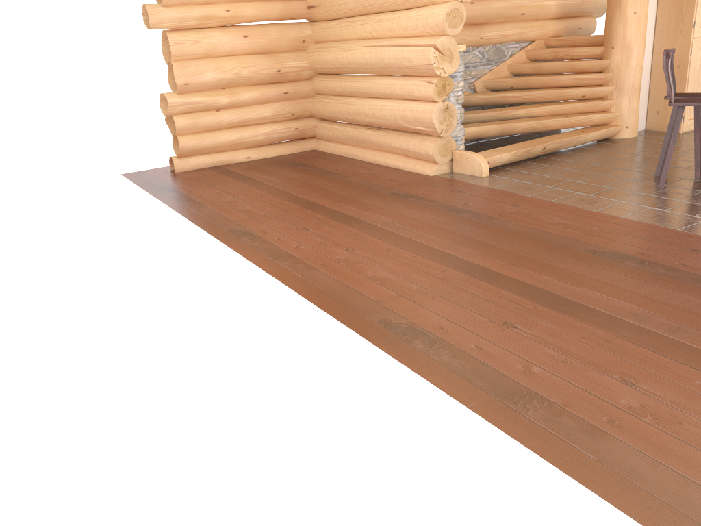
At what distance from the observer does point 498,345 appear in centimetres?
342

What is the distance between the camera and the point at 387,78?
8.03 metres

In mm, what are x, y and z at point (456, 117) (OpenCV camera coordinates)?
(1290, -1774, 7405)

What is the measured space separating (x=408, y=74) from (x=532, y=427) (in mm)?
5856

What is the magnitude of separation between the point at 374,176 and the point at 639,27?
14.4 feet

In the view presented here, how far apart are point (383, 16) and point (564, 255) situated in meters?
4.70

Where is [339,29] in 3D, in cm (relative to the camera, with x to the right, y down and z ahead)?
(-15, -339, 879)

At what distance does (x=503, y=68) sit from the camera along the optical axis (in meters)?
9.34

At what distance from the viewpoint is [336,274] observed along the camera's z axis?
463cm

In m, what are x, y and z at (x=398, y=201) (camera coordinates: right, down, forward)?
(0.52, -0.67, 6.53)

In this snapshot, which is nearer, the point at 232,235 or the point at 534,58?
the point at 232,235

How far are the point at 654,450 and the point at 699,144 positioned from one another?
16.4 ft

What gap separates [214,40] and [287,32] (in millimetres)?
1171

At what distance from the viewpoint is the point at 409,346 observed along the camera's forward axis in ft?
11.4

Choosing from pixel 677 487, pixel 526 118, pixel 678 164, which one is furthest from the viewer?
pixel 526 118

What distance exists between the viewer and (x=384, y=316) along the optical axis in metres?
3.88

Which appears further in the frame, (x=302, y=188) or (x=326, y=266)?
(x=302, y=188)

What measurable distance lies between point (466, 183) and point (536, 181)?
0.78 m

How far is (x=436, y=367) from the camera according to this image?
128 inches

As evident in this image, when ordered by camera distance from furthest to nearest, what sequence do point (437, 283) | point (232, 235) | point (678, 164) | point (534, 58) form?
point (534, 58) → point (678, 164) → point (232, 235) → point (437, 283)

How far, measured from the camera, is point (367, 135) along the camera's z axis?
28.5 ft

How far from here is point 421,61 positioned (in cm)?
717
